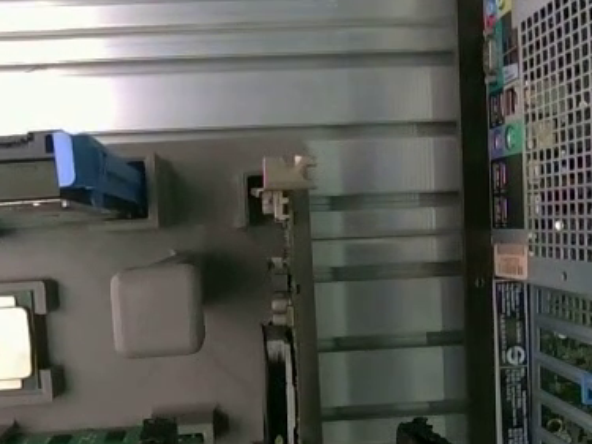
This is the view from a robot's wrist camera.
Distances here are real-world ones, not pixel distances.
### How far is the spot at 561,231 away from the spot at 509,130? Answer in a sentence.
The straight-line distance between the spot at 561,231 and the spot at 509,130 is 6.9 cm.

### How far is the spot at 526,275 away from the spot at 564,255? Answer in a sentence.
The straight-line distance between the spot at 526,275 and the spot at 564,255 is 3.7 cm.

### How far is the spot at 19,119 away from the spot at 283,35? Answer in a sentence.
The straight-line distance between the spot at 19,119 and the spot at 283,35 is 15.6 cm.

